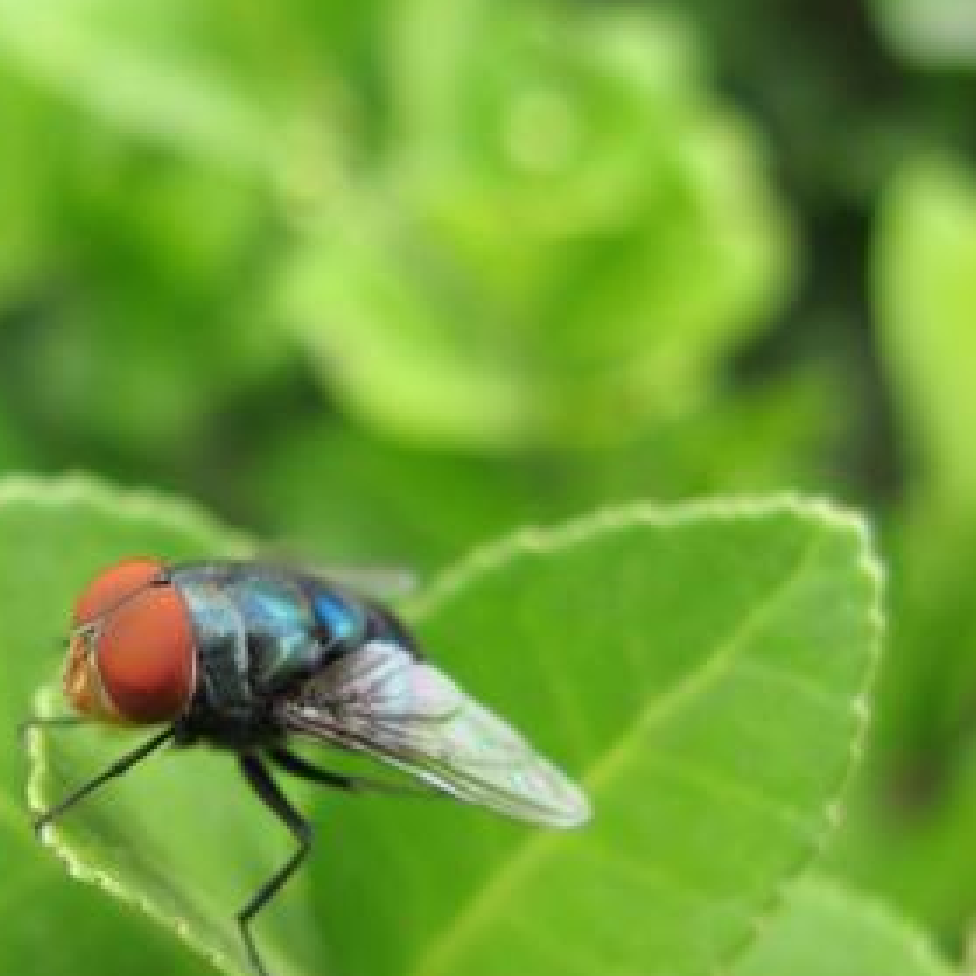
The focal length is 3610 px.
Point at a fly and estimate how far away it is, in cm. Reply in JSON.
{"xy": [281, 697], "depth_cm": 7.1}
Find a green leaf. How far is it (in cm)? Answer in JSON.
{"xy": [659, 753], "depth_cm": 6.5}
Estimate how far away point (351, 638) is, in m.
0.071
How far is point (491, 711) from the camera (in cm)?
6.8
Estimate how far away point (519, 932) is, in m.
0.067
